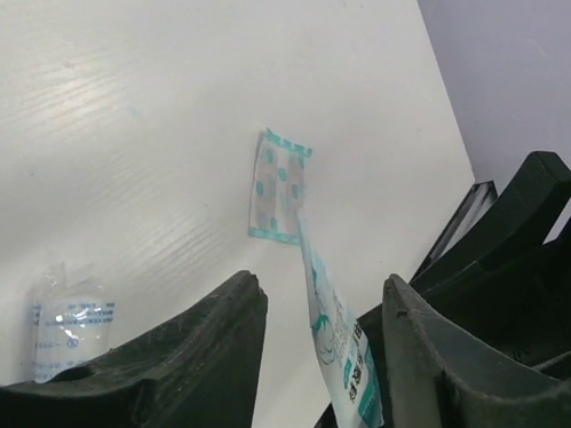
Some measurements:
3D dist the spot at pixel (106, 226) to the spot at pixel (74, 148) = 4.7 cm
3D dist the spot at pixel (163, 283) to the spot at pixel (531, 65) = 57.3 cm
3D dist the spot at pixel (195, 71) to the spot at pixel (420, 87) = 35.9 cm
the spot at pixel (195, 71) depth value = 36.4 cm
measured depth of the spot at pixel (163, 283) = 32.4 cm
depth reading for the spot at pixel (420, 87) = 62.7 cm
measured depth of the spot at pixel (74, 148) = 29.4 cm
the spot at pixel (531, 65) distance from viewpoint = 64.1 cm
